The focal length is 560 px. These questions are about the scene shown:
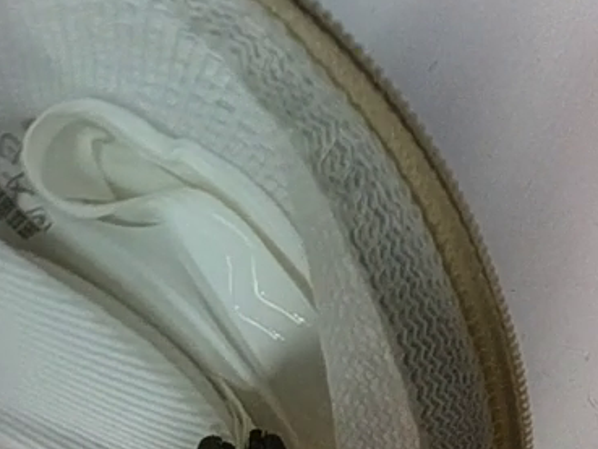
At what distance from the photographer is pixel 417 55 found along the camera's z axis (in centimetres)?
18.6

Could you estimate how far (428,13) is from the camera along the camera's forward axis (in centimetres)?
18.9

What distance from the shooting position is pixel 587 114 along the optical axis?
179mm

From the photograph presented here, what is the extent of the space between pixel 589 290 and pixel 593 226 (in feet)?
0.07

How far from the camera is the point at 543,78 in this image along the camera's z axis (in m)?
0.18

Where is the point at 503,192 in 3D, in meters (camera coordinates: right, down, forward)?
(0.068, -0.010, 0.176)

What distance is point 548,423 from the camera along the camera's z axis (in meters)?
0.16

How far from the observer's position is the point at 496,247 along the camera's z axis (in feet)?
0.57

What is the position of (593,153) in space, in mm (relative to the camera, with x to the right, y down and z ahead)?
(104, -23, 176)

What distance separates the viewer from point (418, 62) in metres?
0.19

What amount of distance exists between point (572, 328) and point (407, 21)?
12.0cm

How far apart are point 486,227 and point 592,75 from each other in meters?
0.07

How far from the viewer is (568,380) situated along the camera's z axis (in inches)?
6.43

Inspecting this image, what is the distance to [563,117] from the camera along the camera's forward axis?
0.588ft

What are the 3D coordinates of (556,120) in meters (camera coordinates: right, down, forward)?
(0.091, -0.034, 0.179)
